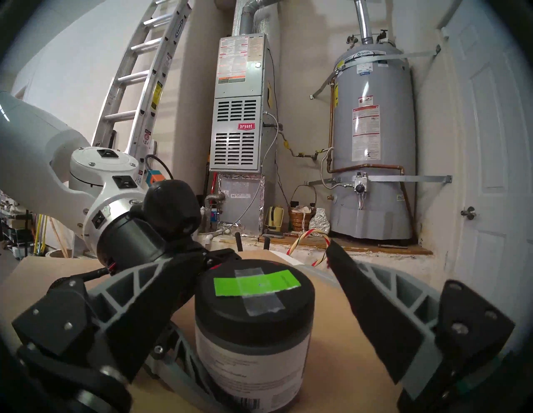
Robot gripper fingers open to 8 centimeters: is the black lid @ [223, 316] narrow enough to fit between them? Yes.
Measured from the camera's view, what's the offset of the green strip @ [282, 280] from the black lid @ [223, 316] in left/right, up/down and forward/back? 2.9 centimeters to the right, 0.4 centimeters up and 3.4 centimeters forward.
